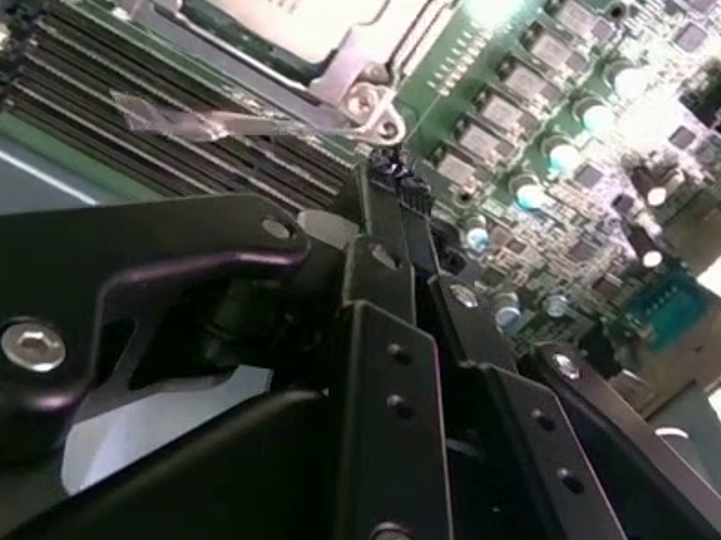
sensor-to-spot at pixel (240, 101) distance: 8.0 in.
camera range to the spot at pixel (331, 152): 8.4 in.
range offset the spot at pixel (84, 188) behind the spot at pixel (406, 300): 4.0 in.
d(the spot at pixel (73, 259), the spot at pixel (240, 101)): 5.1 in.
